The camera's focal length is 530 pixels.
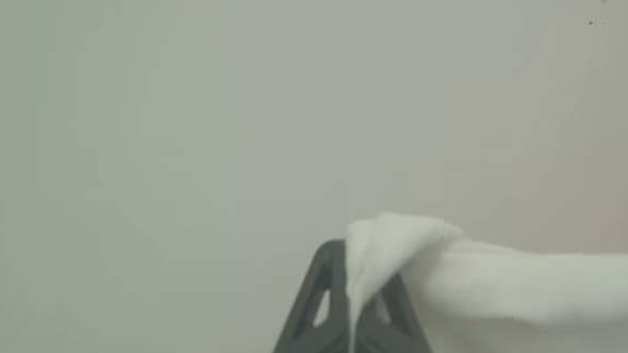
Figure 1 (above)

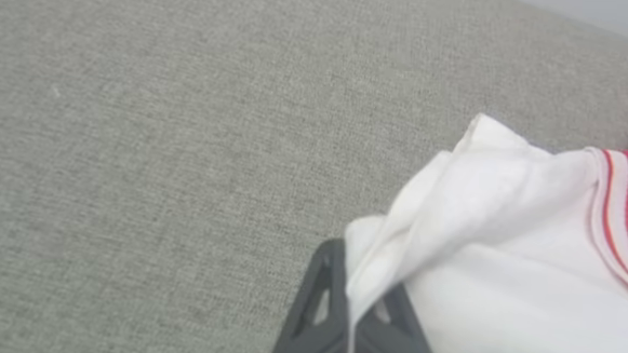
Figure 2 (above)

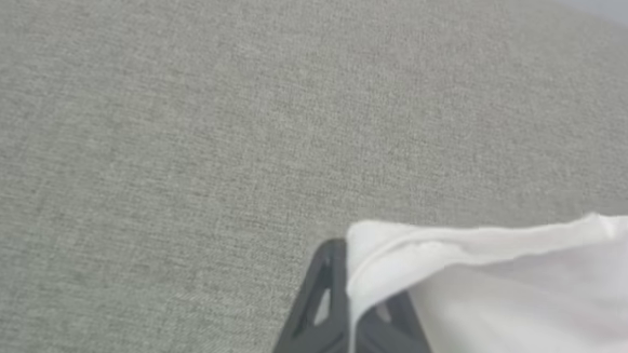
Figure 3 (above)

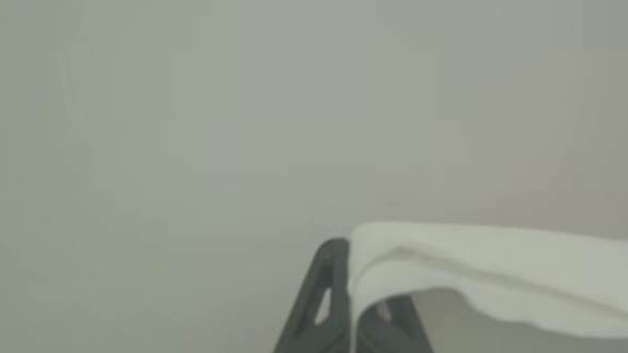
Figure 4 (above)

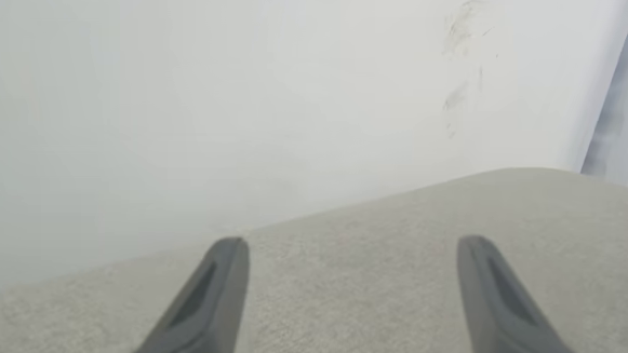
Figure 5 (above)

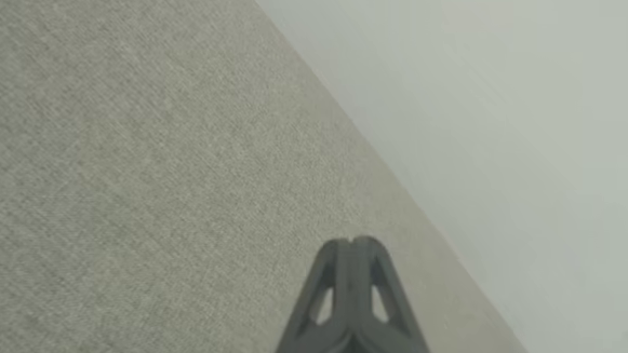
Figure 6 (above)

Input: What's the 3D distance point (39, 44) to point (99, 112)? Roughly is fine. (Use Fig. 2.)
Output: It's about 5 cm.
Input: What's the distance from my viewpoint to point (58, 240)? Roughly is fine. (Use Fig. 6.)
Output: I'd estimate 18 cm.
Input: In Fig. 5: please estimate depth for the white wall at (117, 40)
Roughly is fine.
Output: It's 42 cm away.
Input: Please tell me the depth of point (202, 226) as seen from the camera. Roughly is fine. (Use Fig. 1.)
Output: The depth is 34 cm.
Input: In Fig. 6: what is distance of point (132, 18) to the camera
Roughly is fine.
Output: I'd estimate 27 cm.
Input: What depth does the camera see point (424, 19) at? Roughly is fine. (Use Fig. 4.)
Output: I'd say 26 cm.
